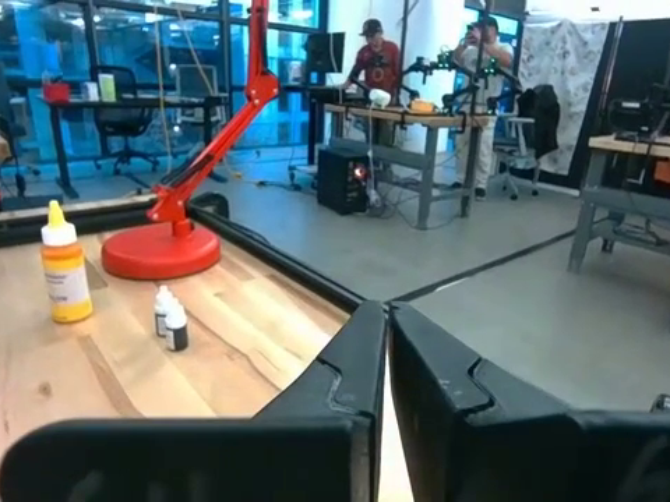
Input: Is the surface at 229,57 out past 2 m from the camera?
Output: yep
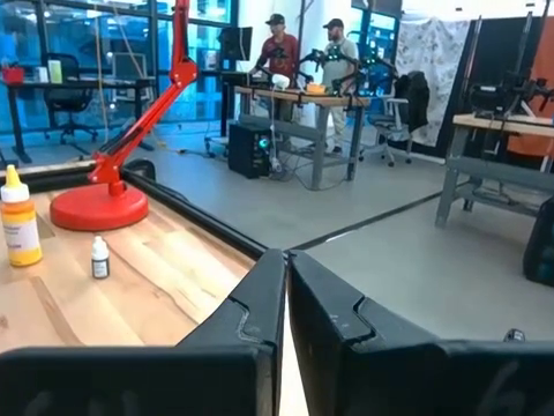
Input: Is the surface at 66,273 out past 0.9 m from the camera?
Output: nope
